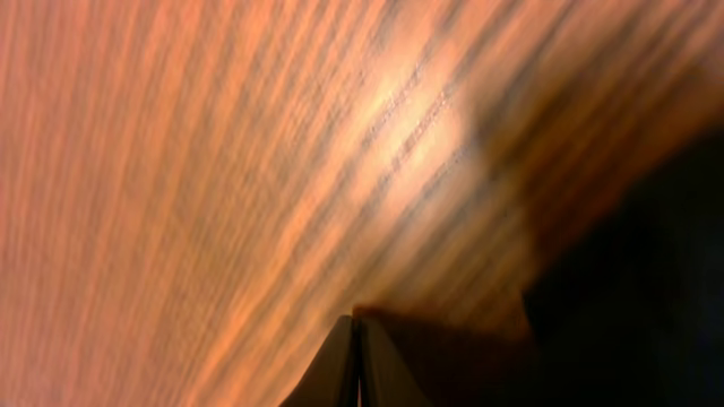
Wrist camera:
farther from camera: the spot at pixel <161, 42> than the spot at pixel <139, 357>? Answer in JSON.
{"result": false}

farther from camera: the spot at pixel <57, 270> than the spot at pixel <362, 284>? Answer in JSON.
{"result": true}

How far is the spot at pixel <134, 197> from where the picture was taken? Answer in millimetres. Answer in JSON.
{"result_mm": 121}

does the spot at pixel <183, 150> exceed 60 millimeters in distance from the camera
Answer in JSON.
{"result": true}

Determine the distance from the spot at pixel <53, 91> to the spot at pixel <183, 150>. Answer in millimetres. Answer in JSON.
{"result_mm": 61}

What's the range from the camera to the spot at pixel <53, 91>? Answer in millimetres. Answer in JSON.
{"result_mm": 127}

